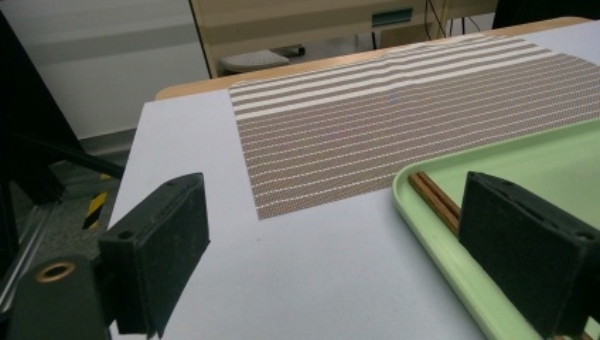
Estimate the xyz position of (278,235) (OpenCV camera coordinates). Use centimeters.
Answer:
(-1.5, 4.6, 21.1)

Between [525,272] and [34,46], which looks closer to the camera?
[525,272]

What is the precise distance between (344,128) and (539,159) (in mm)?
166

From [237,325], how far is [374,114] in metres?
0.243

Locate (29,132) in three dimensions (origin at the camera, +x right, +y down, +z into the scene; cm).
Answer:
(-94.0, -12.8, 105.5)

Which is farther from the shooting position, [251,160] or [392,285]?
[251,160]

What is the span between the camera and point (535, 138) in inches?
10.03

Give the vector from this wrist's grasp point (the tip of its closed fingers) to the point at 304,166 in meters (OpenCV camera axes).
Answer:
(-0.006, -0.009, 0.154)

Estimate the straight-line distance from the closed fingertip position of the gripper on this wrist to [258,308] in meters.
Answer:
0.100

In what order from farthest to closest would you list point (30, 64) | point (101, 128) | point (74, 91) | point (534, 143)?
point (101, 128)
point (74, 91)
point (30, 64)
point (534, 143)

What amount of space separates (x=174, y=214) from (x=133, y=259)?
0.052 feet

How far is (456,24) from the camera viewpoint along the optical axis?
5.383ft

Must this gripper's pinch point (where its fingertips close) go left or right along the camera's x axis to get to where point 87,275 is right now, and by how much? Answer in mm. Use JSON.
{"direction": "left", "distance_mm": 51}

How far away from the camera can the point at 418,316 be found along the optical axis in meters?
0.163

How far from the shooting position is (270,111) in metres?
0.348

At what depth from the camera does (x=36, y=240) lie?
3.428 feet

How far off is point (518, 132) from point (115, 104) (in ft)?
4.820

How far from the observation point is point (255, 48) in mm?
1391

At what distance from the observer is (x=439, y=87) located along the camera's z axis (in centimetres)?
36.4

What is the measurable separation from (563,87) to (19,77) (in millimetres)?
1372

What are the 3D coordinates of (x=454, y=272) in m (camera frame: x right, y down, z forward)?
(0.090, 0.060, 0.177)

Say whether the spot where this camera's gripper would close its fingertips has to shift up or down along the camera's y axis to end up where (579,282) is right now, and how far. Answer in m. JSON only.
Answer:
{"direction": "down", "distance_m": 0.016}

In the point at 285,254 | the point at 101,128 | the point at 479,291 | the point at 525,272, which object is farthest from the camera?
the point at 101,128

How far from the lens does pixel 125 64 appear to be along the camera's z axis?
1241mm

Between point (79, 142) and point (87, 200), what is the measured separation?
346 mm

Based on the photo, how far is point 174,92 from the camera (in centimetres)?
45.4

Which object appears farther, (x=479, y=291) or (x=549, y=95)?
(x=549, y=95)
